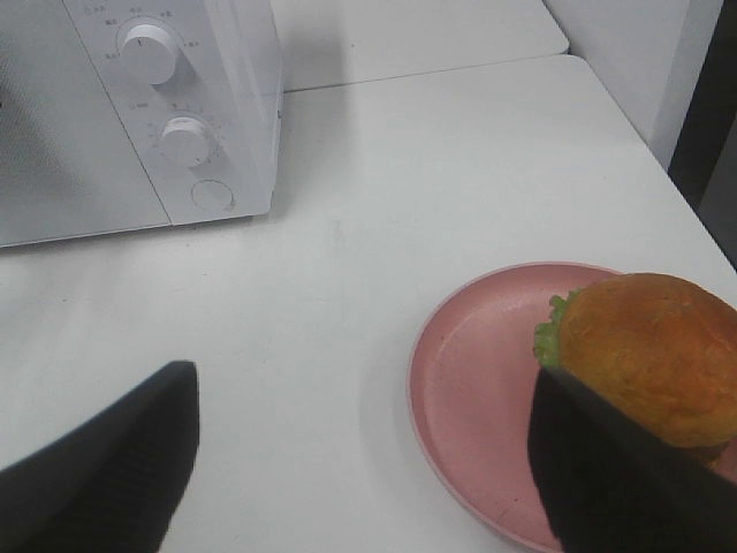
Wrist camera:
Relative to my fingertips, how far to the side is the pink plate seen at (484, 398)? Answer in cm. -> Right by 8 centimetres
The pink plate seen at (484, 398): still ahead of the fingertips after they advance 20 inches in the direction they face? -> No
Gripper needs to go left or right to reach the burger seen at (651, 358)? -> Right
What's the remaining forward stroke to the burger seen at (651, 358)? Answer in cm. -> 13 centimetres
